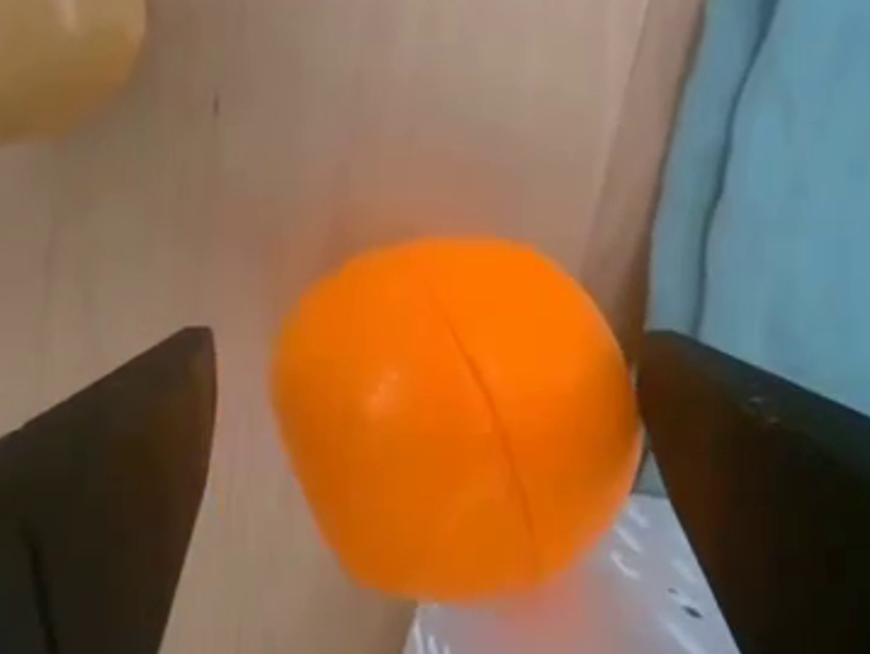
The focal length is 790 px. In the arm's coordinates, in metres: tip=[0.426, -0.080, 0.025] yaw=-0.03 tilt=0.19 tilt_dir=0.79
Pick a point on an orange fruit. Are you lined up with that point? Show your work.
Orange fruit: at (455, 414)
Going straight down, the gripper lands at: (413, 376)
Error right in the image ~ 0.004 m
Error up in the image ~ -0.002 m
Image right, in the arm's axes = (cos(yaw), sin(yaw)) = (cos(-0.03), sin(-0.03)) = (1.000, -0.030)
Image up, in the arm's axes = (-sin(yaw), cos(yaw)) = (0.030, 1.000)
Move = error right * image right + error up * image up = 0.004 * (1.000, -0.030) + (-0.002) * (0.030, 1.000) = (0.004, -0.002) m
New position = tip + move = (0.426, -0.080) + (0.004, -0.002) = (0.430, -0.082) m
Length of the move = sqrt(0.004**2 + (-0.002)**2) = 0.004 m
Lined up (within 0.02 m)? 0.004 < 0.02, so yes
